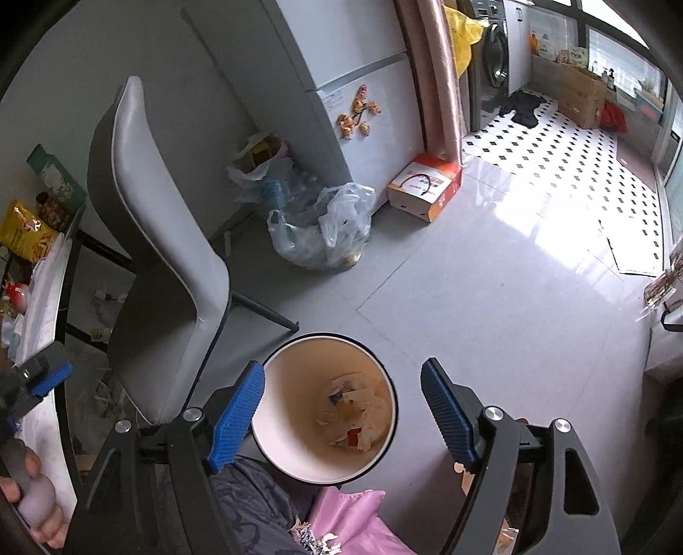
Depth comparison of the bin at <299, 427> and the spot at <529, 405>: the farther is the spot at <529, 405>.
The depth at the spot at <458, 146> is 87 centimeters.
Measured in 3D, the distance from the spot at <529, 405> to the bin at <299, 427> is 64 centimeters.
The estimated depth of the spot at <461, 221> from the camera is 90 centimeters.
The spot at <369, 181> has a depth from the camera of 88 centimeters.
The distance from the camera to the spot at <492, 182> is 95 centimeters.
